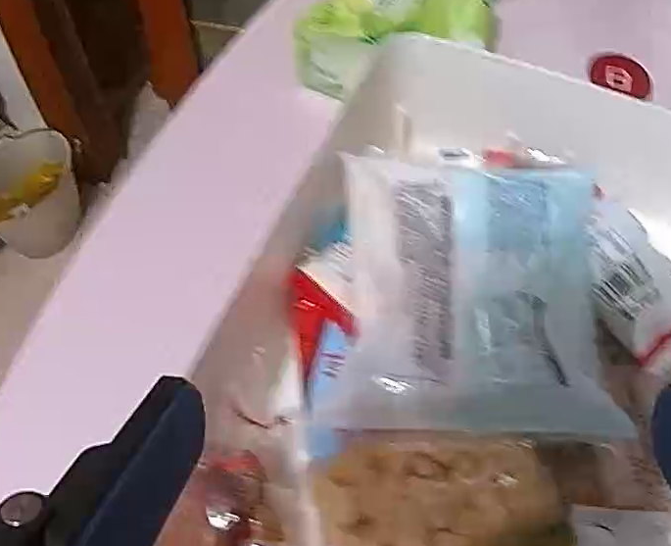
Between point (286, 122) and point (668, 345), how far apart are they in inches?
11.17

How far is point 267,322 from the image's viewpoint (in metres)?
0.282

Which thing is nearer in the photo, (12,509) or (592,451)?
(12,509)

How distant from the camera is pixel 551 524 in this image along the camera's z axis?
228mm

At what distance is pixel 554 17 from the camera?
1.531 ft

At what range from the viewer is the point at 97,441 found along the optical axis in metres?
0.300

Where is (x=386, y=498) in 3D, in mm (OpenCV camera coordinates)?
(17, 85, 215)

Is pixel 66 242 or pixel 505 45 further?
pixel 66 242

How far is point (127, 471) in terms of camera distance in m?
0.088

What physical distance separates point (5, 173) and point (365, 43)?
114.9 centimetres

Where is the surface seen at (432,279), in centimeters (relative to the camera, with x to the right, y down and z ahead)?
(4.0, 0.3, 24.8)

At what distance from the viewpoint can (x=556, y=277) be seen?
25.2cm

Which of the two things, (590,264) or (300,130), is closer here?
(590,264)

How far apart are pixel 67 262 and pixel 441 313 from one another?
1.197 m

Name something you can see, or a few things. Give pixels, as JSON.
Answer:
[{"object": "green bag", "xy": [397, 21]}]

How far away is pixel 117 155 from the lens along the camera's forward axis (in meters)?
1.348

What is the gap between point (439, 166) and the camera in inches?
11.27

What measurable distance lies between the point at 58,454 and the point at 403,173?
23.8cm
